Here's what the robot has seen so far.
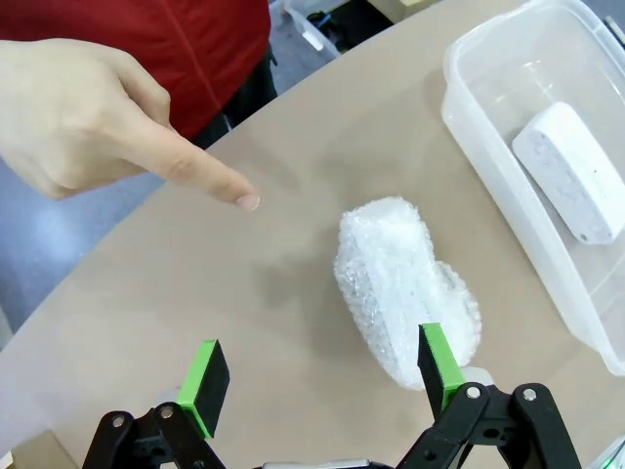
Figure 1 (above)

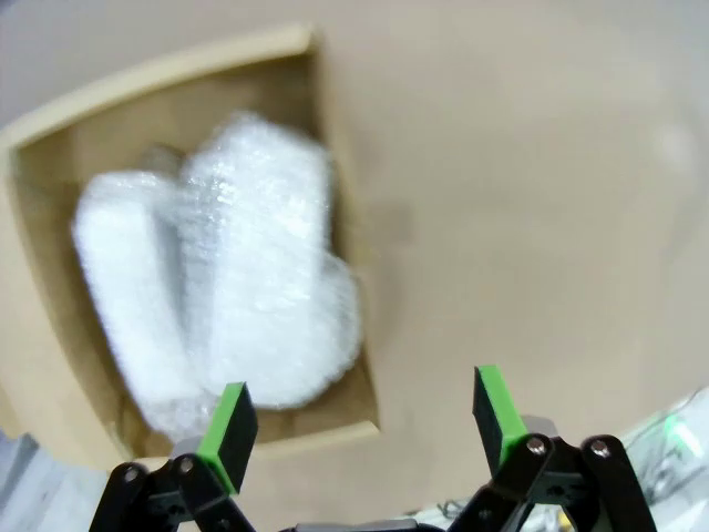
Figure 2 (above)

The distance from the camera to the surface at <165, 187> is 184 mm.
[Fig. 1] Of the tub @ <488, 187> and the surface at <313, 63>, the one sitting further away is the surface at <313, 63>.
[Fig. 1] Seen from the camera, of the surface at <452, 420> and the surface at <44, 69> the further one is the surface at <44, 69>.
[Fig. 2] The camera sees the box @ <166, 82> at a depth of 161 mm.
